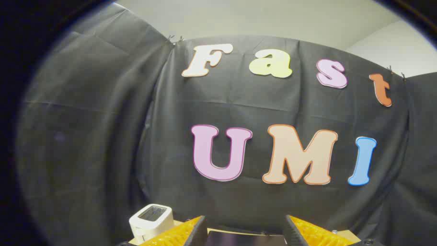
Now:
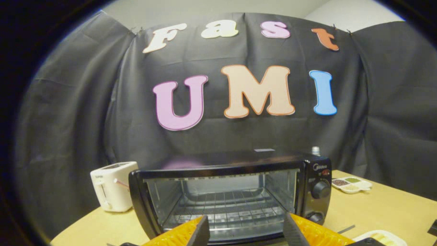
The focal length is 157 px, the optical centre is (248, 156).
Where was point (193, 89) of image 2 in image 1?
[235, 143]
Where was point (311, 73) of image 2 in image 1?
[358, 140]
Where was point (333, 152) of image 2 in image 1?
[350, 218]
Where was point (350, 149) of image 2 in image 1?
[366, 213]
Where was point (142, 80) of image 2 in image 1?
[179, 109]
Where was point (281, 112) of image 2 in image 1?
[317, 182]
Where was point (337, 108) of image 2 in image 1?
[369, 178]
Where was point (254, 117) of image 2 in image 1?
[290, 183]
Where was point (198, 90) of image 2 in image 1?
[240, 145]
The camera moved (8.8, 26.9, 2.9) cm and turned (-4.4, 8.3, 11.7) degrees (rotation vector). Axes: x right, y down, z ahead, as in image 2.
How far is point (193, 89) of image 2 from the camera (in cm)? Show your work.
In image 1: (235, 143)
Lens distortion: too large to triangulate
Estimated depth ≈ 67.0 cm
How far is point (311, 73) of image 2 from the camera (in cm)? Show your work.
In image 1: (358, 140)
Lens distortion: too large to triangulate
Estimated depth ≈ 72.8 cm
